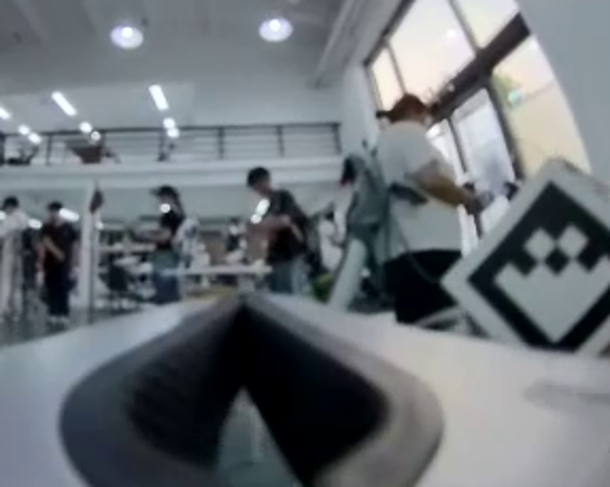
### Is point [56, 20] less than 1000 cm away from where the picture was taken?
yes

### Distance of point [451, 249] relative to point [258, 24]? Report lengths in centimeters. A rough figure will do. Answer in a sentence.
As the crow flies, point [258, 24] to point [451, 249] is 654 cm.

### Please tell me the depth of point [185, 35] as seen from the camera. Report lengths in centimeters. A rough figure will do. Answer in a sentence.
The camera is separated from point [185, 35] by 568 cm.

### Depth-wise, point [103, 24] or point [451, 249]: which comes first? Answer in a sentence.
Of point [103, 24] and point [451, 249], the lower depth value goes to point [451, 249].

### Say how far point [56, 20] is from point [103, 24]. Report lengths in centimeters. A rough figure will do. Answer in a sentence.
Point [103, 24] lies at a distance from point [56, 20] of about 111 cm.

### I want the one farther from the camera, point [86, 249] or point [130, 209]. Answer in a sentence.
Comparing point [86, 249] with point [130, 209], the object at greater depth is point [130, 209].

### Where along the depth axis is point [258, 24], counting from the camera? Report lengths in centimeters. A rough figure will do. Answer in a sentence.
Point [258, 24] is at a depth of 569 cm.

